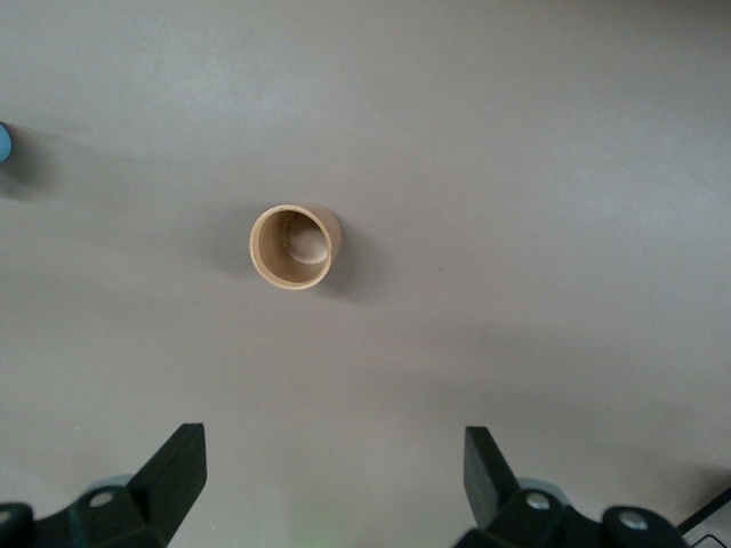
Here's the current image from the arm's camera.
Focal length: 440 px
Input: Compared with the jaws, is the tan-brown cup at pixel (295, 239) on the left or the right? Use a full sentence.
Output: From the hand's current position, the tan-brown cup at pixel (295, 239) is to the left.
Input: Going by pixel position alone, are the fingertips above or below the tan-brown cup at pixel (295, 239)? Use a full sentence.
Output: The fingertips appear below the tan-brown cup at pixel (295, 239) in the picture.
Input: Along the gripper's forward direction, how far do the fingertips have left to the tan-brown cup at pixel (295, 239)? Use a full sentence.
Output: Measured along the approach axis, the fingertips are short of the tan-brown cup at pixel (295, 239) by 14.8 inches.
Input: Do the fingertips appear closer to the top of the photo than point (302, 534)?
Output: Yes.
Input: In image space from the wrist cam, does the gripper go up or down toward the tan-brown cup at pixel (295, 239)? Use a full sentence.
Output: Going by the hand-eye camera, the hand must shift toward the tan-brown cup at pixel (295, 239) up.
